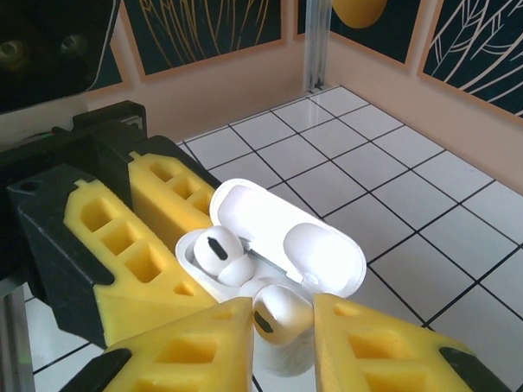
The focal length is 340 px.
in gripper frame, up/down to the white earbud at (283, 314) in meters?
Answer: 0.005 meters down.
Looking at the gripper, is the tile at (507, 346) off to its left or its right?
Answer: Right.
Camera-to-white earbud at (283, 314) range in meters?
Answer: Roughly 0.100 meters.
